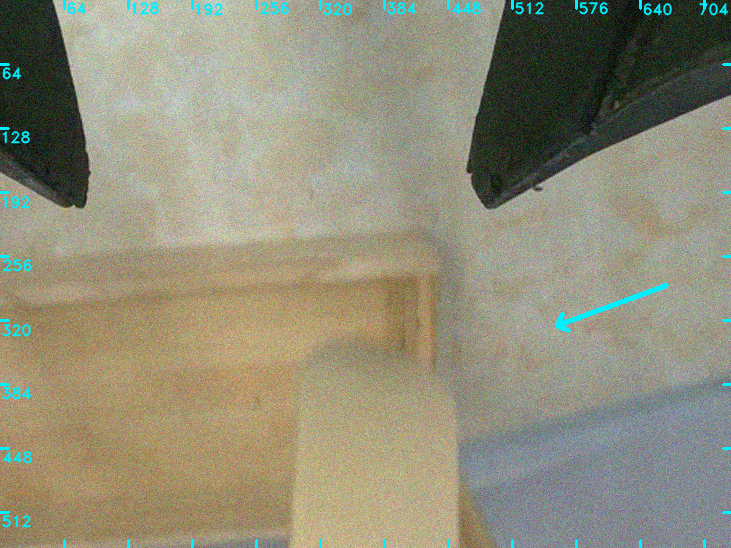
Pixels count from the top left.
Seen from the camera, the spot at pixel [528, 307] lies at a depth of 53.7 cm.
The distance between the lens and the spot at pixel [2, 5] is 9.7 cm.
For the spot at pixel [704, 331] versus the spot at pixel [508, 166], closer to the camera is the spot at pixel [508, 166].
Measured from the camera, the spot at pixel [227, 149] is 45.5 cm away.
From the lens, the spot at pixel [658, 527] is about 51.5 cm away.
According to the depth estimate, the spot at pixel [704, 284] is 55.4 cm from the camera.
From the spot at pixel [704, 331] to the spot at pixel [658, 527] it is 16.3 cm.
